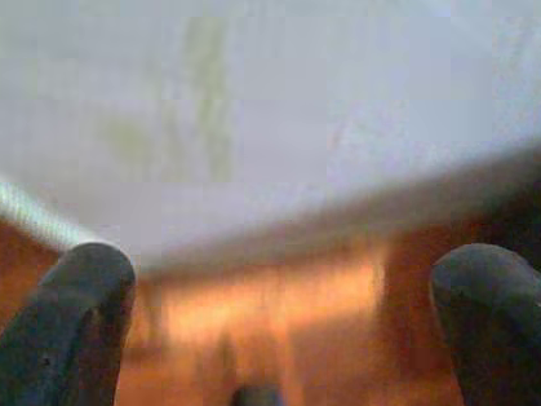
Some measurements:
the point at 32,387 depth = 58 mm
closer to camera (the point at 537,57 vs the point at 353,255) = The point at 537,57
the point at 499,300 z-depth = 81 mm
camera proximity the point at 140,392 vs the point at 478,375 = The point at 478,375
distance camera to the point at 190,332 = 635 mm
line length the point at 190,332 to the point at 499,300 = 588 mm
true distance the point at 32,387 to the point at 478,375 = 69 mm
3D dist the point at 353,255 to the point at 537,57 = 439 mm
